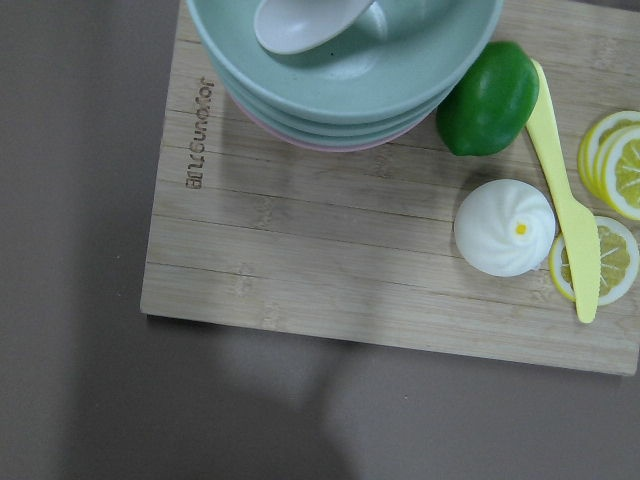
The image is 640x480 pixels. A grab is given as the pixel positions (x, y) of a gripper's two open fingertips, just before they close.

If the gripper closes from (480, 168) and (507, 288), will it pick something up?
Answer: Yes

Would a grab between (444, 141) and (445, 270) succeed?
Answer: No

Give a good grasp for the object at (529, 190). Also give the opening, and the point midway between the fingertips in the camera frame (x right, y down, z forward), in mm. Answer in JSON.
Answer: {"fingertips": [[496, 291], [498, 164]], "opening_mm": 82, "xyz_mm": [113, -7, 296]}

